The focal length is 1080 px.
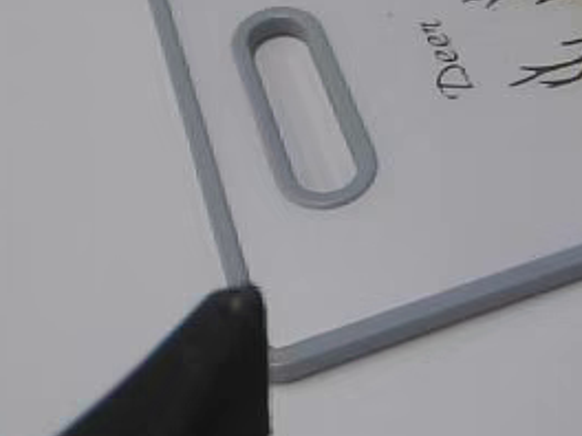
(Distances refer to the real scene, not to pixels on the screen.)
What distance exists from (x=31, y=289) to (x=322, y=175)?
0.11 metres

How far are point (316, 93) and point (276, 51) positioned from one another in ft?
0.10

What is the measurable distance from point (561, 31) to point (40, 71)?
22.5 centimetres

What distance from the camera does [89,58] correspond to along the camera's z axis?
482mm

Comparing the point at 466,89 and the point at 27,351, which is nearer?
the point at 27,351

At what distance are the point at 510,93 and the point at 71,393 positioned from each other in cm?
20.2

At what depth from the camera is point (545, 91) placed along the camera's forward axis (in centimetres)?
43.9

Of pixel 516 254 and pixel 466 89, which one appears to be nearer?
pixel 516 254

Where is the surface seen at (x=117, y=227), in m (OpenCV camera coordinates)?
(-0.065, 0.003, 0.430)

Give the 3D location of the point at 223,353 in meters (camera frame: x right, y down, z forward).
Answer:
(-0.006, 0.012, 0.104)

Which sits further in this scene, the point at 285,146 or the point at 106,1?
the point at 106,1

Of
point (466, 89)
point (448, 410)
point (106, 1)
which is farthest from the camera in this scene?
point (106, 1)

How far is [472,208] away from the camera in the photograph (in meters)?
0.41

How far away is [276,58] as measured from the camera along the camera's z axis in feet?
1.54

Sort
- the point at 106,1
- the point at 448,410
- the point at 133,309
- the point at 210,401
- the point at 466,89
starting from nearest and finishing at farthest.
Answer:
the point at 210,401 < the point at 448,410 < the point at 133,309 < the point at 466,89 < the point at 106,1

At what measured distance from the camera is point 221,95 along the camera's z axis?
45.8 centimetres

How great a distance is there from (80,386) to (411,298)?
0.12m

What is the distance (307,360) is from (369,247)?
0.163 ft

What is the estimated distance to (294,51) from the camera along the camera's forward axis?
0.47 metres

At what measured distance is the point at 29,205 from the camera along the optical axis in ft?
1.45

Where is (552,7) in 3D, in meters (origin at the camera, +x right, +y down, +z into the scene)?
(0.115, -0.092, 0.464)

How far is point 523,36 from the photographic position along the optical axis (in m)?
0.46

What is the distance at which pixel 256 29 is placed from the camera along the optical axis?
476 mm
